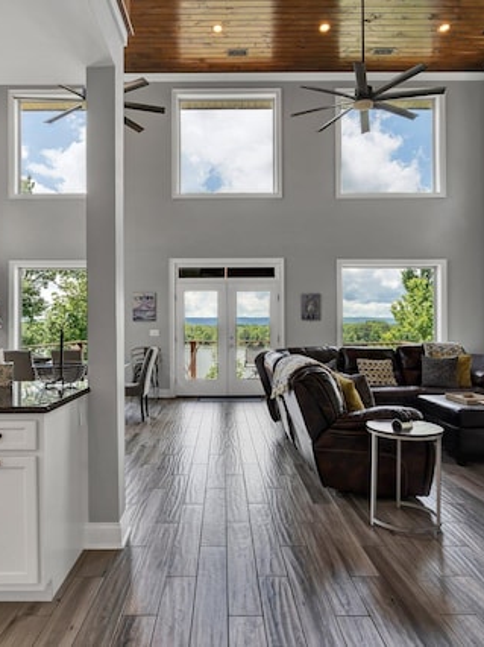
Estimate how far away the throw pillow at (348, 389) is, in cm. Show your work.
Endpoints: (341, 373), (357, 411)
Real size ≈ 33.3 cm
Apparent size = √((357 − 341)² + (411 − 373)²) = 41 px
Focal length ≈ 470 px
Depth = focal length × real size / apparent size = 470 × 33.3 / 41 = 381.7 cm
